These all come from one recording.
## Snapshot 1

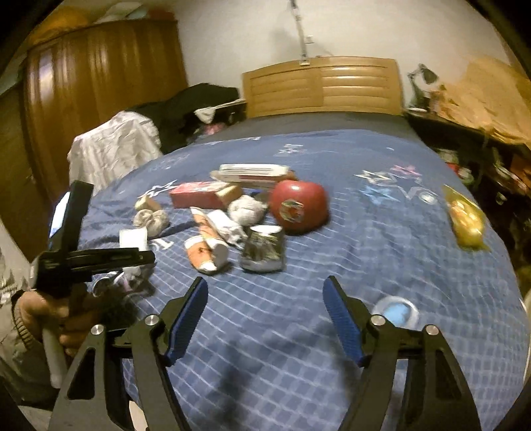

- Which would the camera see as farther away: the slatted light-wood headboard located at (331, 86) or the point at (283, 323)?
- The slatted light-wood headboard located at (331, 86)
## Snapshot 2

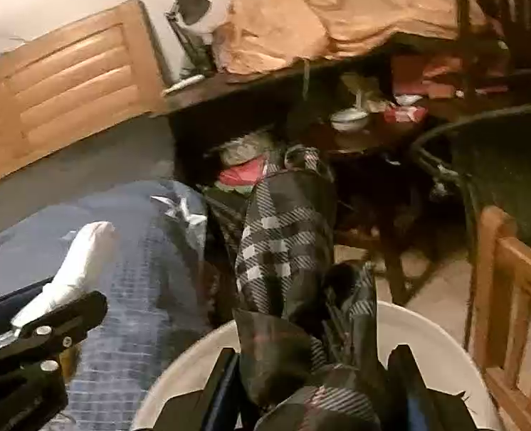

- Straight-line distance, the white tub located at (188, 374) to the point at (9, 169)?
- 76.8 inches
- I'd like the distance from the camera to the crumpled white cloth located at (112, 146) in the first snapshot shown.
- 41.7 inches
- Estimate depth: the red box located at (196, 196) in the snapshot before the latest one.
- 14.2 inches
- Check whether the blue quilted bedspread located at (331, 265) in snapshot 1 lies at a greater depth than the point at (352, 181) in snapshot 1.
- No
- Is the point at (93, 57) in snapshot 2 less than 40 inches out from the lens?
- No
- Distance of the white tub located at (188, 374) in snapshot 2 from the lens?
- 13.1 inches
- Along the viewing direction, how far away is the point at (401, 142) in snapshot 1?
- 22.3 inches
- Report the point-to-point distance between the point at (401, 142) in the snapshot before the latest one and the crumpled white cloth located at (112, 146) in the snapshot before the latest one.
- 65.7 inches
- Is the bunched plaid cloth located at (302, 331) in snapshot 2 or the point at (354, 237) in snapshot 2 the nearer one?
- The bunched plaid cloth located at (302, 331) in snapshot 2
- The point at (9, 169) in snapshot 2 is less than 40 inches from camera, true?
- No
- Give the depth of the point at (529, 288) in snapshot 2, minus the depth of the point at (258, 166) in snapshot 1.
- 2.1 inches
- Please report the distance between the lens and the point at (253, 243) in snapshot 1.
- 8.7 inches
